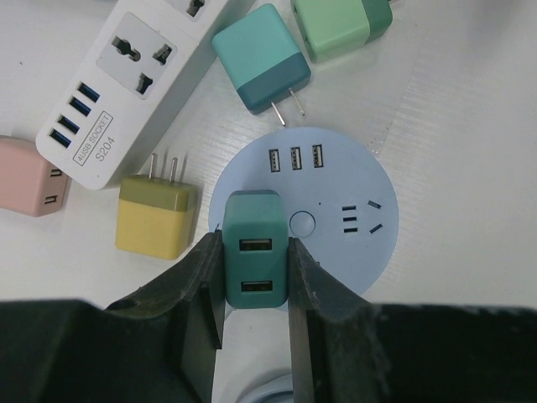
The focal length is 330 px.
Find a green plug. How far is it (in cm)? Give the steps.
Location: (340, 25)
Opposite edges: (300, 31), (385, 31)
Apparent size = 385 - 300 = 85 px
Physical size ≈ 4.6 cm
Distance = focal length × physical size / apparent size = 330 × 4.6 / 85 = 17.9 cm
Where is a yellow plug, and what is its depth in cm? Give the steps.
Location: (155, 217)
Opposite edges: (119, 199), (194, 212)
Apparent size = √((194 - 119)² + (212 - 199)²) = 76 px
Physical size ≈ 4.4 cm
Distance = focal length × physical size / apparent size = 330 × 4.4 / 76 = 19.1 cm
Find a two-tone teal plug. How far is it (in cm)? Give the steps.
Location: (262, 59)
Opposite edges: (235, 87), (299, 50)
Apparent size = √((299 - 235)² + (87 - 50)²) = 74 px
Physical size ≈ 3.9 cm
Distance = focal length × physical size / apparent size = 330 × 3.9 / 74 = 17.4 cm
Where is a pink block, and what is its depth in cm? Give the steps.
Location: (25, 176)
Opposite edges: (34, 144), (34, 217)
Apparent size = 217 - 144 = 73 px
Physical size ≈ 4.4 cm
Distance = focal length × physical size / apparent size = 330 × 4.4 / 73 = 19.9 cm
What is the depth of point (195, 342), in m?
0.065
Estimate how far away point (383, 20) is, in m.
0.171
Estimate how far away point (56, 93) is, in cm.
20.9
